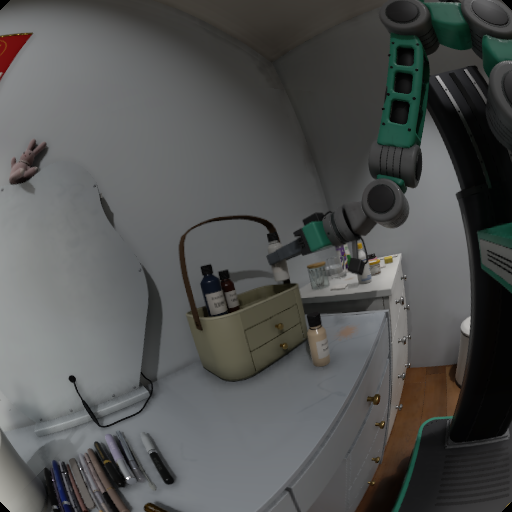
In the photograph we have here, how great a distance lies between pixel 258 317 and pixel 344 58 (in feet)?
5.721

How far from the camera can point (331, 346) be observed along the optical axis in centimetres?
40.7

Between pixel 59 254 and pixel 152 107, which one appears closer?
pixel 59 254

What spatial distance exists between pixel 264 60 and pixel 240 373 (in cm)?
202.4

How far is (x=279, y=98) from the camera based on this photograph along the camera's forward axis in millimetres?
1198

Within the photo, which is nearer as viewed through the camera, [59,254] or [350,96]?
[59,254]

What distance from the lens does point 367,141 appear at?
1.059 metres

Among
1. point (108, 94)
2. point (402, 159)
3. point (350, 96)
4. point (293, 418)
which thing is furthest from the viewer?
point (350, 96)

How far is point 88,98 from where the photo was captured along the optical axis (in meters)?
0.345

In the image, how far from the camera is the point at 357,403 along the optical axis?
0.257 meters

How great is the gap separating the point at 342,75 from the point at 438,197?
1030 mm

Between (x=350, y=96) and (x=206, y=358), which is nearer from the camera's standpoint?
(x=206, y=358)

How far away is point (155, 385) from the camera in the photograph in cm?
37.2

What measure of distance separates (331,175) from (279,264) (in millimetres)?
1058

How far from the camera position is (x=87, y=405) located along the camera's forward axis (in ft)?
0.738

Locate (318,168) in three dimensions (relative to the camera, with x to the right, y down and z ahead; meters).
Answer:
(0.421, -0.589, 1.314)

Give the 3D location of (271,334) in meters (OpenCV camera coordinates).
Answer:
(0.031, 0.157, 0.407)

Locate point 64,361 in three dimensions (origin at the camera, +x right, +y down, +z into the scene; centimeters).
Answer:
(-34.5, 19.0, 24.0)

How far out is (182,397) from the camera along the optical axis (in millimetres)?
321

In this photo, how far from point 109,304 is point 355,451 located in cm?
54.8

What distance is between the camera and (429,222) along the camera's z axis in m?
0.912

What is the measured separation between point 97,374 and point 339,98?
1.749 meters

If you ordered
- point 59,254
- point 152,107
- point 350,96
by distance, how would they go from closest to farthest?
point 59,254
point 152,107
point 350,96
